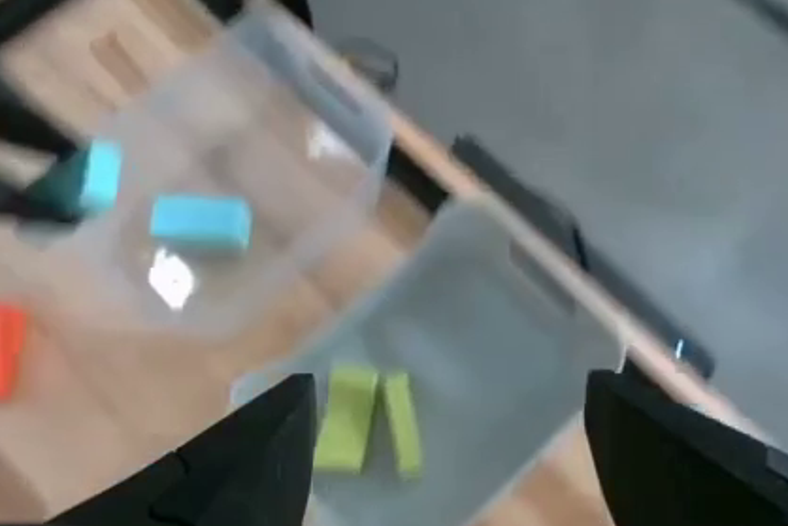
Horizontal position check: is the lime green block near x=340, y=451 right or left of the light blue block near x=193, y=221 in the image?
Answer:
right
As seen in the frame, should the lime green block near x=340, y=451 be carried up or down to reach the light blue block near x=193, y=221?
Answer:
up
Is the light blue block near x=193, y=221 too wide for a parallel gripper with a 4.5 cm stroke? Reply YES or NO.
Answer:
NO
